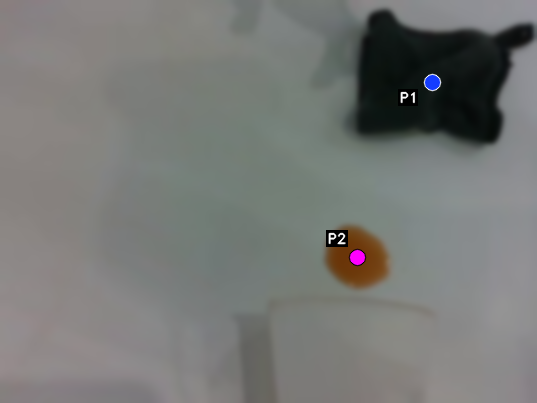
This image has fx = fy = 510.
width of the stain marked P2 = 3.7 centimeters
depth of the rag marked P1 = 32.8 centimeters
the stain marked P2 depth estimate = 28.5 centimeters
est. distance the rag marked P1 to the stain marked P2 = 12.8 centimeters
